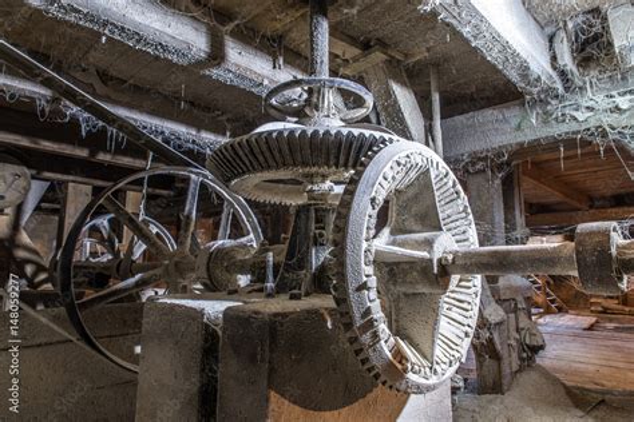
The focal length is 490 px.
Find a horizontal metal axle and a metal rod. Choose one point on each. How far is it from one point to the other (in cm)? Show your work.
Horizontal metal axle: pixel (522, 259), depth ≈ 174.7 cm
Metal rod: pixel (514, 259), depth ≈ 176.8 cm
Offset in the image plane ≈ 2.0 cm
Depth offset = 176.8 - 174.7 = 2.1 cm
Straight-line distance = √(offset in the image plane² + depth offset²) = √(2.0² + 2.1²) = 2.9 cm
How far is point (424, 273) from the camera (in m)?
1.929
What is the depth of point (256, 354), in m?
1.982
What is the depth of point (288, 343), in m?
1.994
